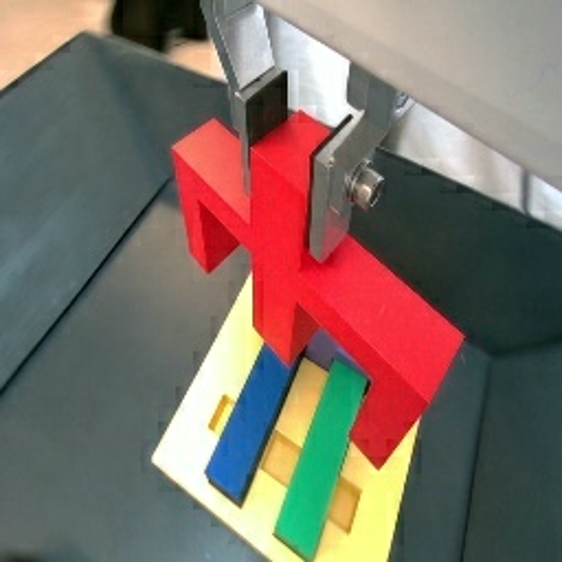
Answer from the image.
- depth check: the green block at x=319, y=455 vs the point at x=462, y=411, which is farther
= point at x=462, y=411
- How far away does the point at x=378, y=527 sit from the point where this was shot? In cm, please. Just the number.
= 31.3
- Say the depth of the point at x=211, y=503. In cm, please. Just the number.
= 32.4
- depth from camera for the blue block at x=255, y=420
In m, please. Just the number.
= 0.331
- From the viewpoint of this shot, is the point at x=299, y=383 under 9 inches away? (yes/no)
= no
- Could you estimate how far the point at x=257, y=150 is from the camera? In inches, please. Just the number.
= 5.3
